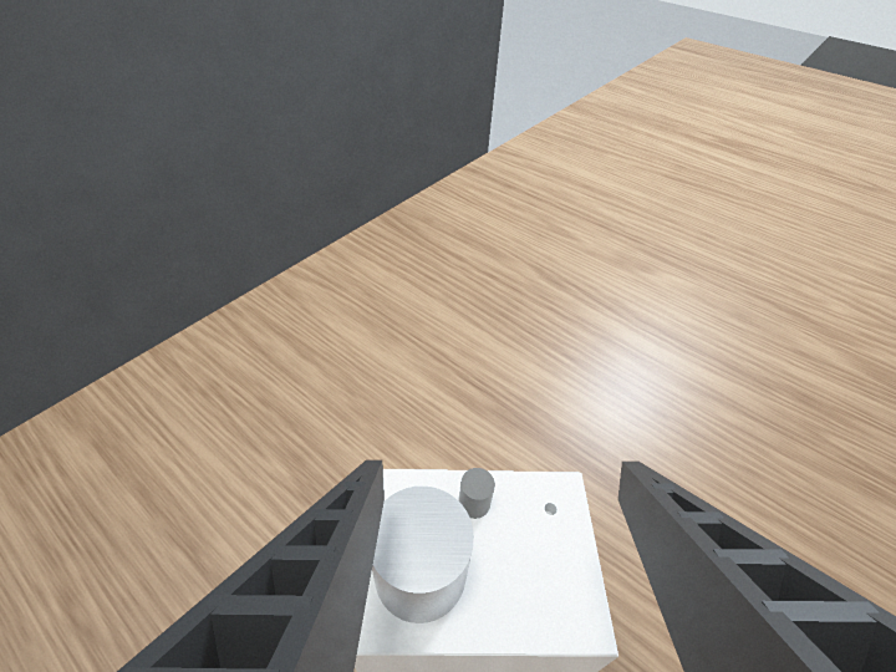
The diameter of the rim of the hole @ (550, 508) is 0.5 centimetres.
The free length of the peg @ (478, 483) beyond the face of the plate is 1.4 centimetres.
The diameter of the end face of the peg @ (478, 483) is 1.1 centimetres.
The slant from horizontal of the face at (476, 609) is 0°.
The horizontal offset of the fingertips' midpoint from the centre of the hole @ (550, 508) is 3.2 centimetres.
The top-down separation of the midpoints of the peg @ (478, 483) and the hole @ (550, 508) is 2.7 centimetres.
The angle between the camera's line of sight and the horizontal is 47°.
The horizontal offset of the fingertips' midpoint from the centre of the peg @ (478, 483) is 2.1 centimetres.
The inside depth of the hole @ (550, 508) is 0.7 centimetres.
